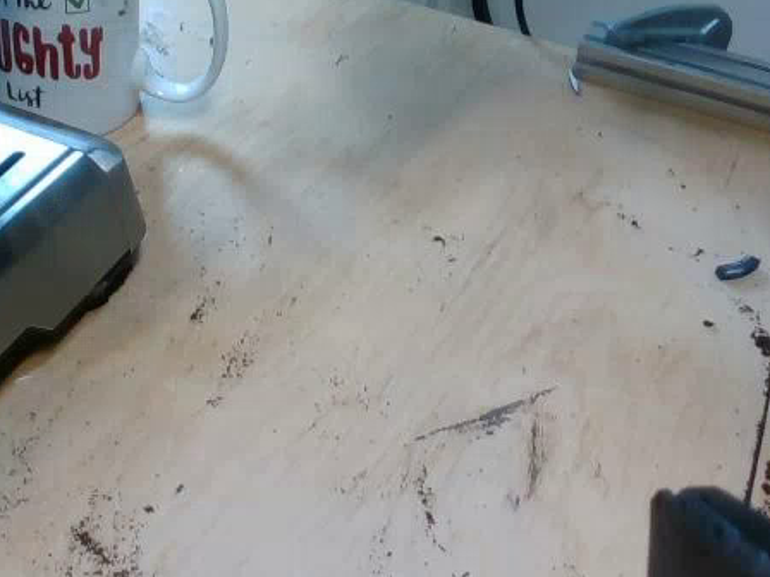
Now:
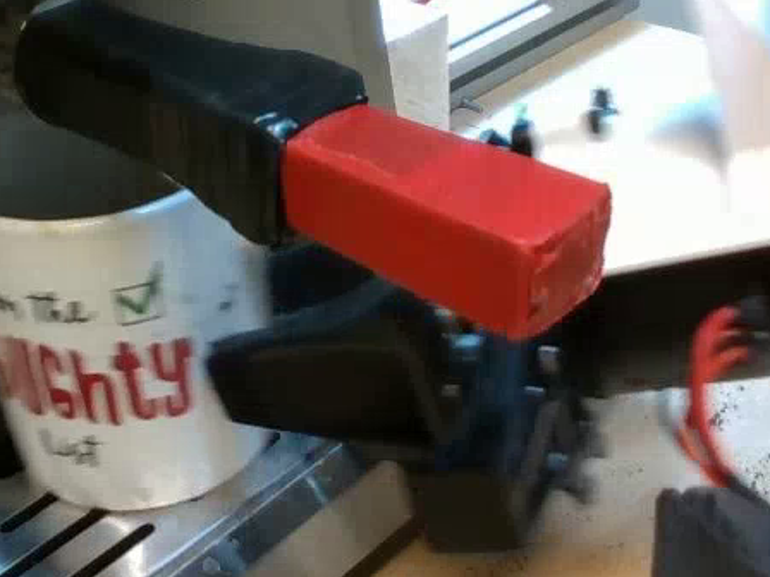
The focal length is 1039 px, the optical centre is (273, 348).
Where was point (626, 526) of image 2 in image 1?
[121, 424]
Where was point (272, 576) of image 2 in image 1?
out of view
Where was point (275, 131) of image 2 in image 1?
out of view
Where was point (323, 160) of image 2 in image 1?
out of view
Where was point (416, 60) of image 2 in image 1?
out of view
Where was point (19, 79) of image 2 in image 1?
out of view
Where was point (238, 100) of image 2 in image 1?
out of view
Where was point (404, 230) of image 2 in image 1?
out of view
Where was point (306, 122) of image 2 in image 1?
out of view
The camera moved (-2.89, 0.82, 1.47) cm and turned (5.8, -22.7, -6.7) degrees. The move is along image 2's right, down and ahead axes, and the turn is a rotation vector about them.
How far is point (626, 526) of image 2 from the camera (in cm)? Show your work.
Same point in image 1: (121, 424)
Lens distortion: small
Without the rotation = (121, 424) rotated by (-5.8, 22.7, 6.7) degrees = (525, 541)
Shift in x = 525 - 626 = -101 px
Pixels from centre = 525 - 273 = 252 px
Depth = (focal length * move right - pixels from centre * move ahead) / shift = (1039 * (-2.89) - 252 * 1.47) / (-101) = (-3002.71 - 370.44) / (-101) = -3373.15 / (-101) = 33.4 cm
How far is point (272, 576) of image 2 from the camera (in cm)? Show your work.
Same point in image 1: out of view, so can't triangulate
Depth ≈ 28.5 cm
